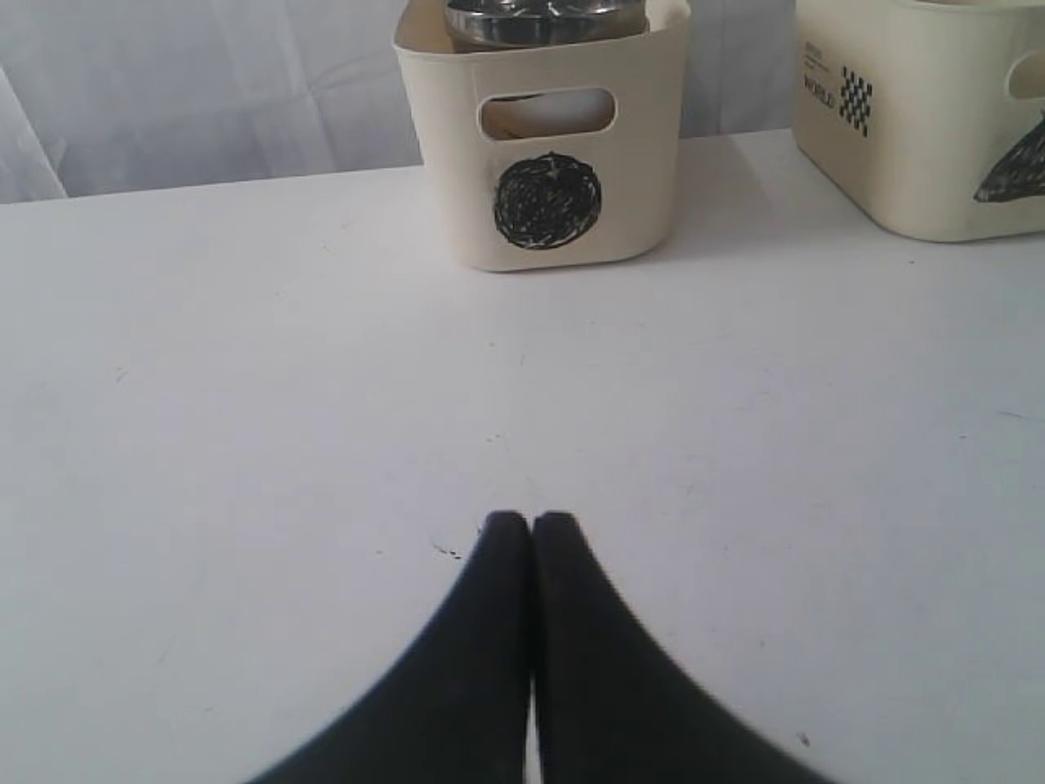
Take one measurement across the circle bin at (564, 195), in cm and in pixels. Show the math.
True size ≈ 15.4 cm
Edge pixels: (418, 135), (678, 135)
Size in the image = 678 - 418 = 260 px
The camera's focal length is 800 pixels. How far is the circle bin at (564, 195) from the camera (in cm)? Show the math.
Depth = focal length · true size / size in the image = 800 · 15.4 / 260 = 47.4 cm
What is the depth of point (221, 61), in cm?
72.8
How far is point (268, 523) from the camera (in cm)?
35.7
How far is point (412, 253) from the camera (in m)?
0.568
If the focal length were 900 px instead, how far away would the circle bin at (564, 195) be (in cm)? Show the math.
Depth = focal length · true size / size in the image = 900 · 15.4 / 260 = 53.3 cm
